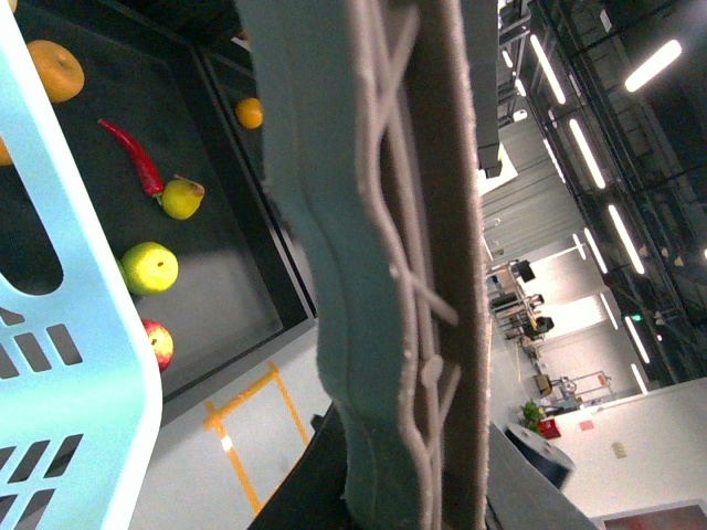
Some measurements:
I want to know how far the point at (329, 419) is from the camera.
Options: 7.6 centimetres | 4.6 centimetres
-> 7.6 centimetres
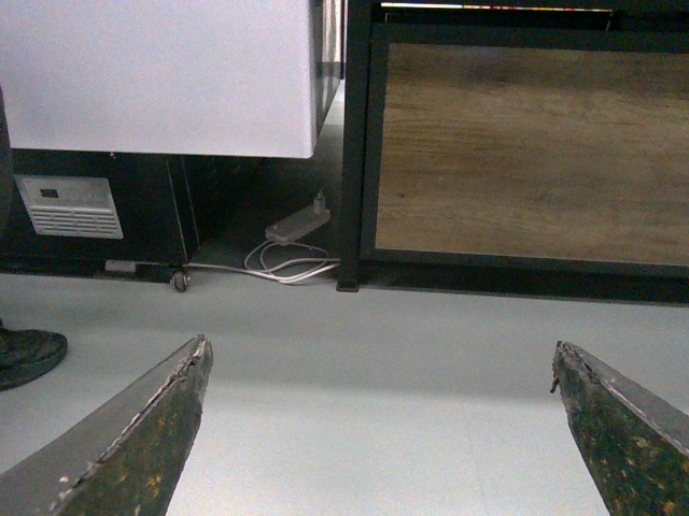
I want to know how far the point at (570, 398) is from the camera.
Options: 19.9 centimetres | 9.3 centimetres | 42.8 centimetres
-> 9.3 centimetres
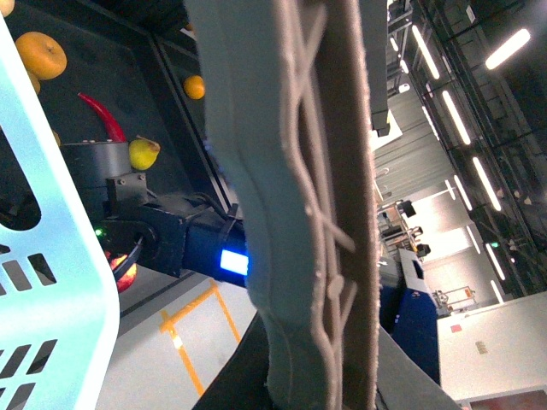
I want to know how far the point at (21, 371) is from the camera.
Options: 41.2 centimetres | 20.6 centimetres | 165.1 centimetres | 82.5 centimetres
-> 20.6 centimetres
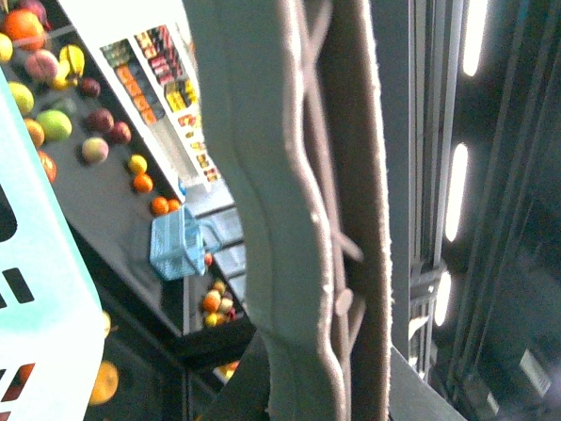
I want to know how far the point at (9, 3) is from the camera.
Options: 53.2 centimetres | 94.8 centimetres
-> 94.8 centimetres
